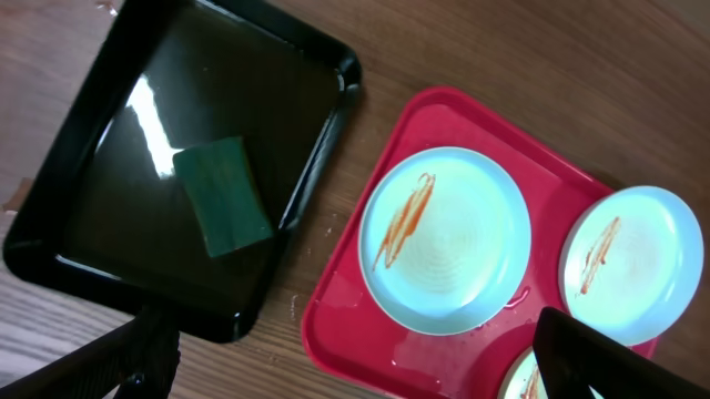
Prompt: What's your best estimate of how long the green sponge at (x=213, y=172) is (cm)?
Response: It's about 8.7 centimetres long.

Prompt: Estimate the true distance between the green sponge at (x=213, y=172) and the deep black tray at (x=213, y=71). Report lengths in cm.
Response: They're about 9.6 centimetres apart.

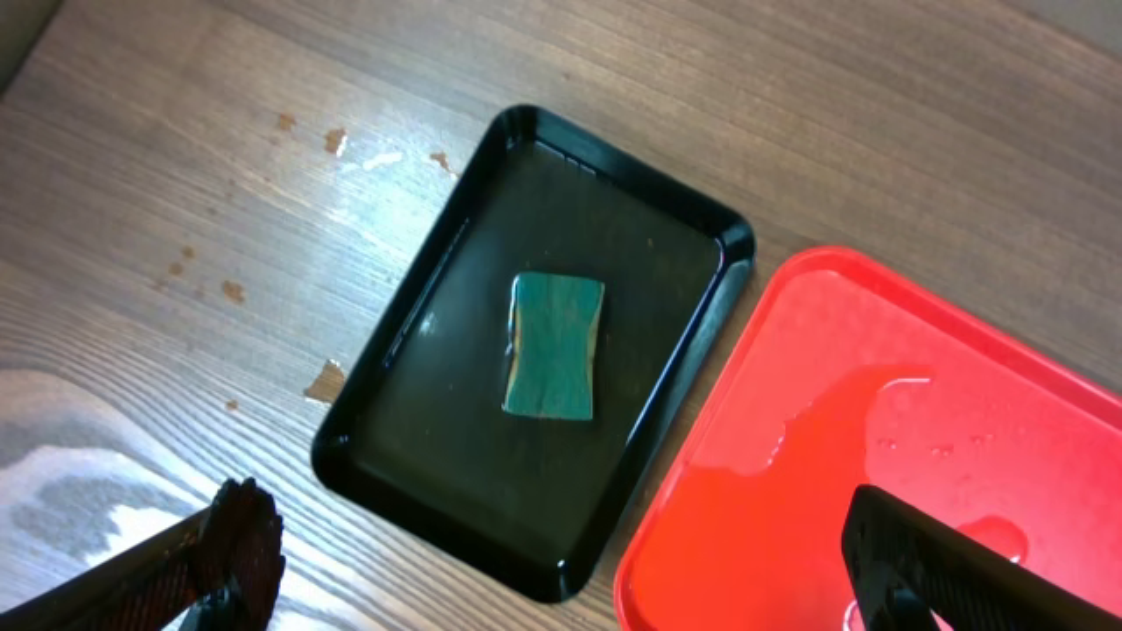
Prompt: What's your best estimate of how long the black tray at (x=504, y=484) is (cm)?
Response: It's about 28.3 centimetres long.

